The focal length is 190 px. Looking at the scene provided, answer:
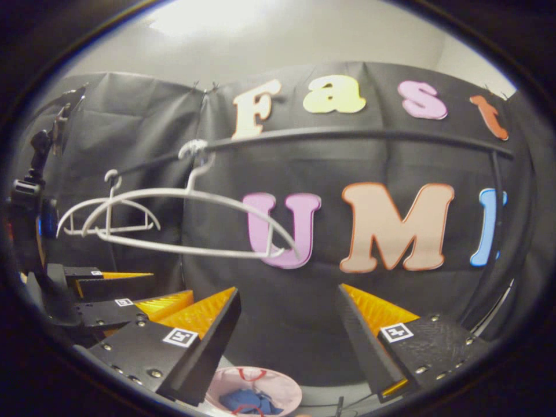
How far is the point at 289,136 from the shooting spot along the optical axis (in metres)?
0.219

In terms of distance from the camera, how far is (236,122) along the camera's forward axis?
31.27 inches

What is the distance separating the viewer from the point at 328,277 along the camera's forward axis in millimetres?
564

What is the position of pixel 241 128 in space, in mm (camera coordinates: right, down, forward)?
(-172, -417, 772)

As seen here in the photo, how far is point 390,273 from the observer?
0.471 m

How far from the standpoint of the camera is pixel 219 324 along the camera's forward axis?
87 millimetres

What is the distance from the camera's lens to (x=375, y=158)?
0.502 m

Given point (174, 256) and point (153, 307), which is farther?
point (174, 256)

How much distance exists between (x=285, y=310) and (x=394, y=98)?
1.028 m

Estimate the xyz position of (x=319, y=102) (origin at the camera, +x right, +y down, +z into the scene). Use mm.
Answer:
(162, -479, 613)

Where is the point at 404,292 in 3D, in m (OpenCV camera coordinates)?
(0.408, 0.306, 0.439)

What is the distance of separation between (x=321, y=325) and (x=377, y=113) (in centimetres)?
90.3

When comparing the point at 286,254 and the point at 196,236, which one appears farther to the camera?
the point at 196,236

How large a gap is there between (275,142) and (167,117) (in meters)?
0.908

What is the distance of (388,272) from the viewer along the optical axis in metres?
0.473

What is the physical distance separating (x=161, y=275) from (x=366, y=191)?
0.948 meters

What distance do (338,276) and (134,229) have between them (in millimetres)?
835

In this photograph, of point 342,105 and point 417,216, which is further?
point 342,105

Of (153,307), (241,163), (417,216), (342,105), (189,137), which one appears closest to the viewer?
(153,307)

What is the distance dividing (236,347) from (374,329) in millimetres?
967

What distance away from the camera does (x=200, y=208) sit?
828 mm

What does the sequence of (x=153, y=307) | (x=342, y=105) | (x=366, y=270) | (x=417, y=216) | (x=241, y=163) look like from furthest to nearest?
1. (x=241, y=163)
2. (x=342, y=105)
3. (x=366, y=270)
4. (x=417, y=216)
5. (x=153, y=307)

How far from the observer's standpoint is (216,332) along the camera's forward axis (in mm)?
79
